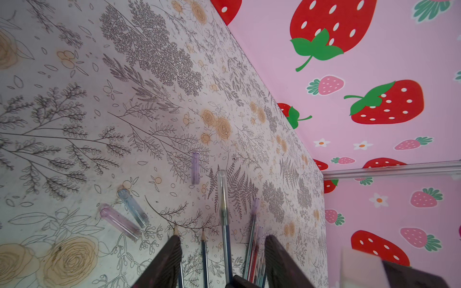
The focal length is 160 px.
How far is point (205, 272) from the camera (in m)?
0.232
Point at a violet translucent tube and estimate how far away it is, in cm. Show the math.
Position in the image: (127, 227)
Edge pixels: (101, 209), (139, 236)
Apparent size = sqrt((139 - 101)^2 + (236 - 209)^2) = 47 px
Real size: about 4.8 cm
Distance from the camera = focal length * real size / apparent size = 160 * 4.8 / 47 = 16.3 cm
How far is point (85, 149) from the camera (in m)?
0.159
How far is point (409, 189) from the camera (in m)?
0.636
